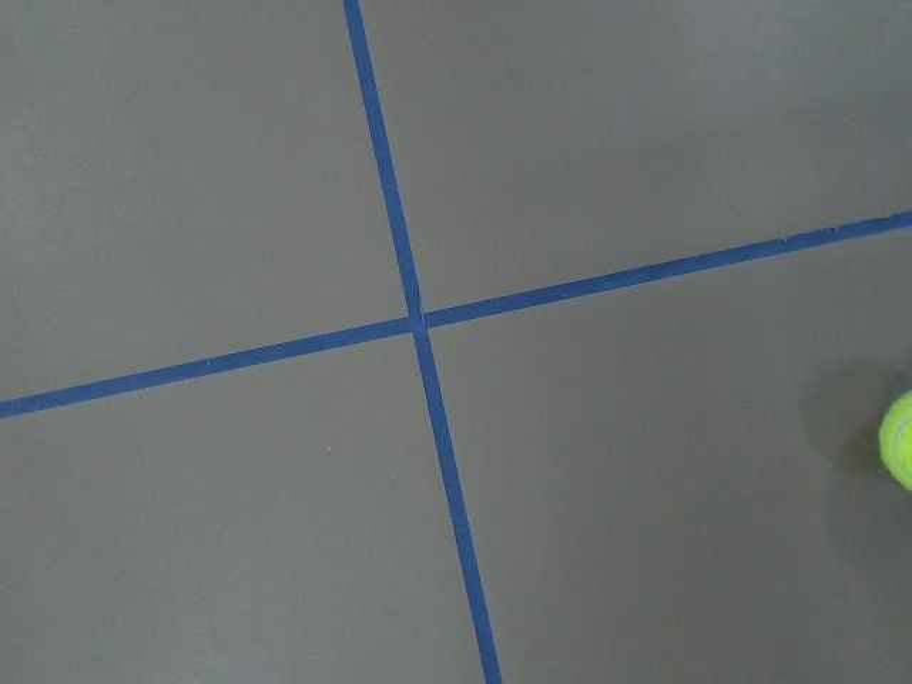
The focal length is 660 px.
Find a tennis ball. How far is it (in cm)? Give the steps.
Position in the image: (898, 421)
Endpoints: (895, 401), (895, 478)
Apparent span = 478 - 401 = 77 px
Actual span: about 4.5 cm
Distance from the camera = focal length * actual span / apparent span = 660 * 4.5 / 77 = 38.6 cm
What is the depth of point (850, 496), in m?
0.413
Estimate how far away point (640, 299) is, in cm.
41.4
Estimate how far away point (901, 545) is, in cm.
41.2
